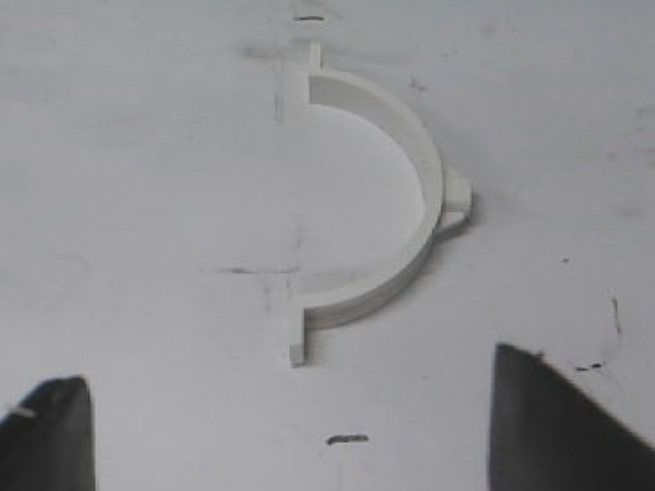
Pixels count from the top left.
**How far does the camera sit from the point at x=299, y=425? Round it. Write numbers in words.**
thirty-four centimetres

**How far does the camera sit from the point at x=369, y=454? Round it. Write numbers in words.**
thirty-three centimetres

**How far does the camera sit from the point at x=443, y=454? Round it. Write numbers in words.**
thirty-four centimetres

**How far does the camera sit from the point at x=474, y=144? Round it. Write numbers in words.**
forty centimetres

**How far does the camera sit from the point at x=560, y=157? Round it. Write numbers in words.**
forty centimetres

**How far does the camera sit from the point at x=535, y=445? Round it. Write numbers in words.**
ten centimetres

**distance from camera to the point at x=27, y=218? Round it. Write numbers in words.**
thirty-eight centimetres

**Length of the straight line joining the point at x=369, y=454 and the point at x=27, y=218? Round it. Write numbers in words.**
eighteen centimetres

